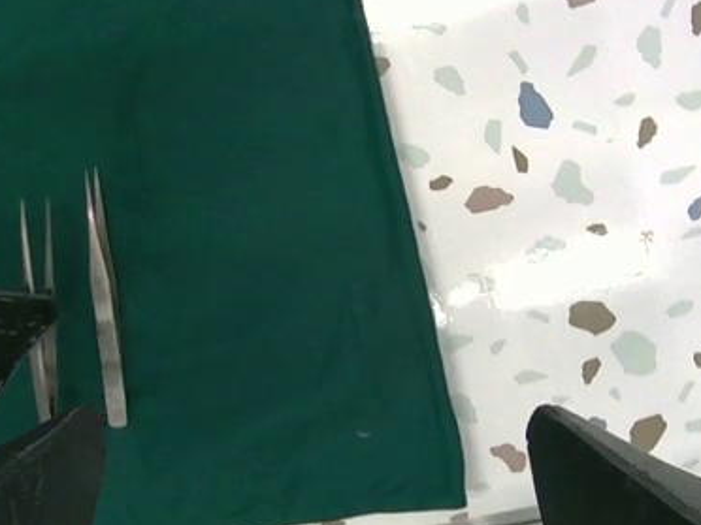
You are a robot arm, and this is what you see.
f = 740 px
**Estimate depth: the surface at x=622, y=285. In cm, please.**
I'd estimate 34.4 cm.

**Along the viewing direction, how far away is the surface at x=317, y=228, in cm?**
I'd estimate 35.0 cm.

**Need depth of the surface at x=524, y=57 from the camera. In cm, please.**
I'd estimate 33.0 cm.

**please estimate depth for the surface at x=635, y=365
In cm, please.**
The surface at x=635, y=365 sits about 35.0 cm away.

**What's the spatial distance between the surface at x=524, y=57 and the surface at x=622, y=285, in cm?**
It comes to 11.1 cm.

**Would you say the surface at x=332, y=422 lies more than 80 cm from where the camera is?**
No.

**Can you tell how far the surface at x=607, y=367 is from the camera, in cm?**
Looks like 35.2 cm.

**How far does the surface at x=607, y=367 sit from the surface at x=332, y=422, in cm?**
Around 13.5 cm, point to point.

